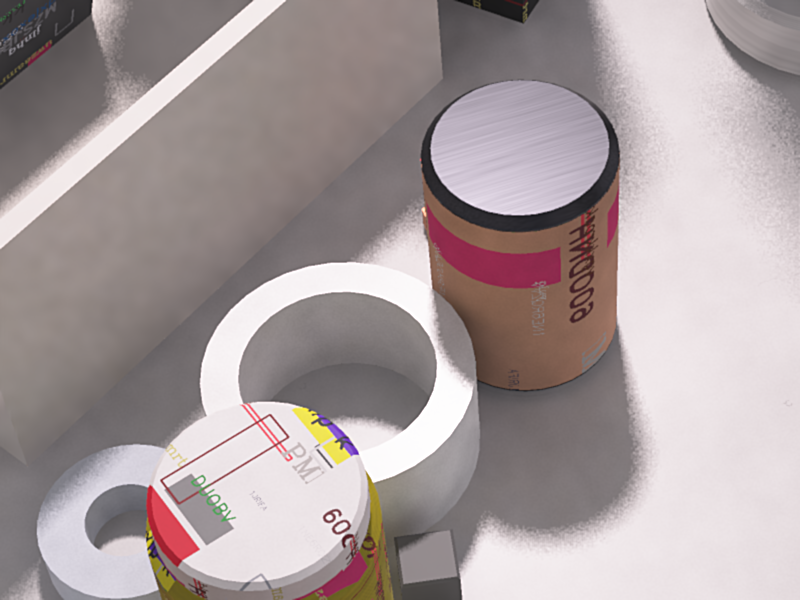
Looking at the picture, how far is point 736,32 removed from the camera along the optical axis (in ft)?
3.244

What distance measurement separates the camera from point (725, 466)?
0.867 meters

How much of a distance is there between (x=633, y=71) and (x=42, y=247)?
304mm

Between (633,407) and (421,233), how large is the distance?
0.125 meters

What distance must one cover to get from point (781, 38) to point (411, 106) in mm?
164

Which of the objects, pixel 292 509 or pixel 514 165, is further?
pixel 514 165

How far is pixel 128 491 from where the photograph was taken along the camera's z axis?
0.862 metres

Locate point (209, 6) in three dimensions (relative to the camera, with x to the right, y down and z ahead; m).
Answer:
(-0.088, -0.136, 1.033)

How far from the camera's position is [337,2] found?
2.946ft

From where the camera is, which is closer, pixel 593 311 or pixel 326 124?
pixel 593 311

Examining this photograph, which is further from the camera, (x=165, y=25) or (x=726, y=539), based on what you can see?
(x=165, y=25)

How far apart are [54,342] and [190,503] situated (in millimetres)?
179

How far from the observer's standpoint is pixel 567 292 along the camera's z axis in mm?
844

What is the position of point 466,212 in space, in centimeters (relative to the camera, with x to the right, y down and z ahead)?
(2.4, -3.2, 81.3)

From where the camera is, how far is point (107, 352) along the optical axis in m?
0.893

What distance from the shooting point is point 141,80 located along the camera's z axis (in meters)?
1.007

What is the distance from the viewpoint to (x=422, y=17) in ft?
3.143
